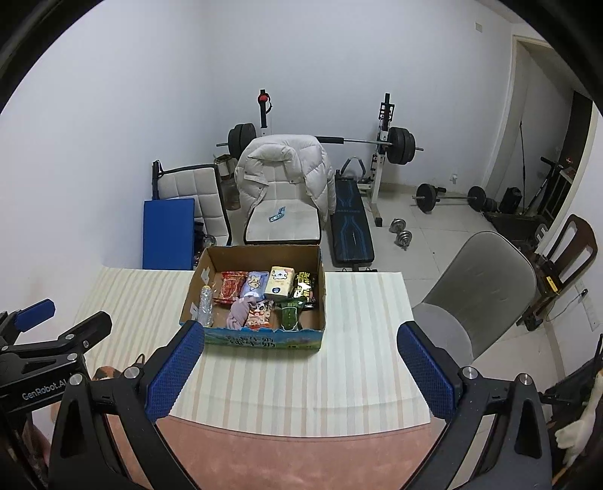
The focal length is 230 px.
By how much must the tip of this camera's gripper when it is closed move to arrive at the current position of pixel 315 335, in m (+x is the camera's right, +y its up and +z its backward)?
(0.031, -0.132, -0.344)

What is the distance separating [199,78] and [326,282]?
177.0 centimetres

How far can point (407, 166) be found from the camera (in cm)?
206.1

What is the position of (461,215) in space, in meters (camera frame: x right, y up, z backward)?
(1.748, 0.435, -2.063)

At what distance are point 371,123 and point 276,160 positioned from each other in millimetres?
1082

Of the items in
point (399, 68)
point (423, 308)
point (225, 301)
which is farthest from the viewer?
point (399, 68)

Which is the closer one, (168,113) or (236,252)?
(236,252)

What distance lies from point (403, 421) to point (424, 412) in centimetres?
5.9

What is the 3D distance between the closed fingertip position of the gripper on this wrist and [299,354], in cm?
45.5

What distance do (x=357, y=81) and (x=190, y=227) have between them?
67.44 inches

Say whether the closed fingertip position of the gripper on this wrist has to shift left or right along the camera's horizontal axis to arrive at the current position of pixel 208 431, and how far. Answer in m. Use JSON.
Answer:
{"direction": "left", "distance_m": 0.211}

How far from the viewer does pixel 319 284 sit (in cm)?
62.1

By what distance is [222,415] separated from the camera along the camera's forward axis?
42.1 cm

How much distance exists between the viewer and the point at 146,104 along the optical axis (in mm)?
834

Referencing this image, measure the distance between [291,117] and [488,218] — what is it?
2.351 meters

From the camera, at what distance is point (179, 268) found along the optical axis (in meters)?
1.064

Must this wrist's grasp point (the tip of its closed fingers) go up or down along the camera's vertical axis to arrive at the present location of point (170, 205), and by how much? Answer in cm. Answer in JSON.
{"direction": "up", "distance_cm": 29.6}

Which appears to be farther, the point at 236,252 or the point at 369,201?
the point at 369,201

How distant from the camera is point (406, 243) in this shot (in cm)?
169.9

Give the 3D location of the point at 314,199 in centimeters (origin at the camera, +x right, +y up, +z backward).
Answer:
(8.5, 34.2, -139.9)

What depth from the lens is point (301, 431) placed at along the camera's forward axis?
0.401 meters

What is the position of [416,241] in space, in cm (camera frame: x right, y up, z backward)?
(97.9, 12.2, -179.0)

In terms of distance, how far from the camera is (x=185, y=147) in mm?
1351

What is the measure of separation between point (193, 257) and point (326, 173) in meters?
0.900

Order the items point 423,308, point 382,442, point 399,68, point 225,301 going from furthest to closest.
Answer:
point 399,68, point 423,308, point 225,301, point 382,442

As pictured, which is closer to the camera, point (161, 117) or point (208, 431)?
point (208, 431)

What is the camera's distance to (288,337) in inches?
19.07
